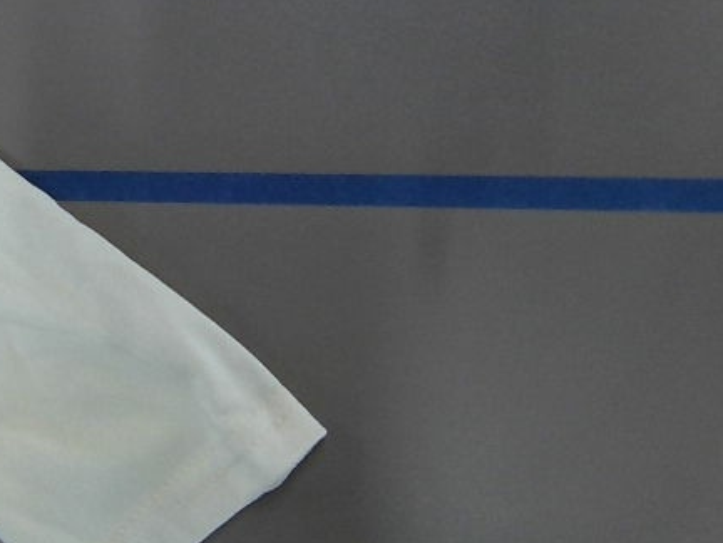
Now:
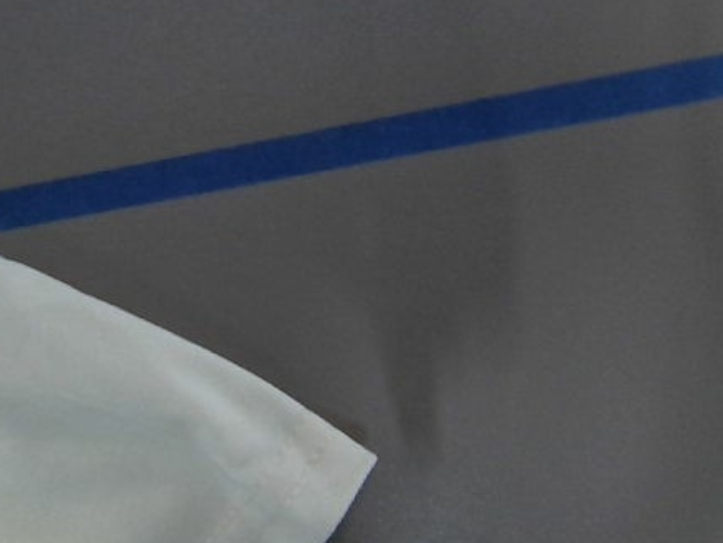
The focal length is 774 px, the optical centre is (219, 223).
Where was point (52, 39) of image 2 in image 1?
[148, 67]
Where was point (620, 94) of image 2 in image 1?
[569, 192]
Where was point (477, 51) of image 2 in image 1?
[465, 137]
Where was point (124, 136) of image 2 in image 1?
[186, 149]
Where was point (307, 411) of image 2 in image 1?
[280, 384]
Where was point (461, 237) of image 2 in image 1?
[425, 276]
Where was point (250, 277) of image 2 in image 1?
[258, 274]
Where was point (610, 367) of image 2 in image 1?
[523, 402]
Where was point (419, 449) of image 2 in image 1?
[361, 435]
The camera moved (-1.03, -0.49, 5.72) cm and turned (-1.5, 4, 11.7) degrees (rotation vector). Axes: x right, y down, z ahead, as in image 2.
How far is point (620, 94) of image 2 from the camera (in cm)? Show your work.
In image 1: (569, 192)
Lens distortion: small
Without the rotation = (569, 192) rotated by (1.5, -4, -11.7) degrees = (492, 110)
Disparity in x = 492 − 620 = -128 px
Pixels from centre = 492 − 219 = 273 px
Depth = (focal length × move right − pixels from centre × move ahead) ÷ disparity = (774 × (-1.03) − 273 × 5.72) ÷ (-128) = (-797.22 − 1561.56) ÷ (-128) = -2358.78 ÷ (-128) = 18.4 cm
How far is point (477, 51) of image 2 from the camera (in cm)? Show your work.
In image 1: (465, 137)
Lens distortion: small
Without the rotation = (465, 137) rotated by (1.5, -4, -11.7) degrees = (384, 76)
Disparity in x = 384 − 477 = -93 px
Pixels from centre = 384 − 219 = 165 px
Depth = (focal length × move right − pixels from centre × move ahead) ÷ disparity = (774 × (-1.03) − 165 × 5.72) ÷ (-93) = (-797.22 − 943.8) ÷ (-93) = -1741.02 ÷ (-93) = 18.7 cm
